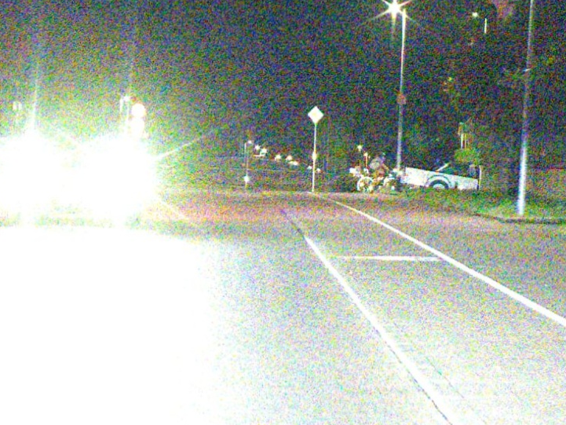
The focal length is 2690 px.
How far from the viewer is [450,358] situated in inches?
731

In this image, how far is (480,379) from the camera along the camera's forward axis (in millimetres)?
16896

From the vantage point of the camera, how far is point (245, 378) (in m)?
17.0

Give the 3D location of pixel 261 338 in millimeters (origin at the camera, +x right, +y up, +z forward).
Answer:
(-159, -949, 20433)

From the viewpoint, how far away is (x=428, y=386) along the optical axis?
1673 cm

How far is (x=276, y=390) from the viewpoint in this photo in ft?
52.8

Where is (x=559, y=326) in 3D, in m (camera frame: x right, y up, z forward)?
(2.23, -0.91, 21.76)

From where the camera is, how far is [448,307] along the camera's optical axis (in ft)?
79.4

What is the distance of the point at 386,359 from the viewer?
18.6m

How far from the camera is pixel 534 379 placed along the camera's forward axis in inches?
669

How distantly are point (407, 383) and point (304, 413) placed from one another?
2095 mm

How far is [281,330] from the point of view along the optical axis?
21.4 metres

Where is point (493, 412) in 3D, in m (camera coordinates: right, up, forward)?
(1.16, -1.10, 14.89)
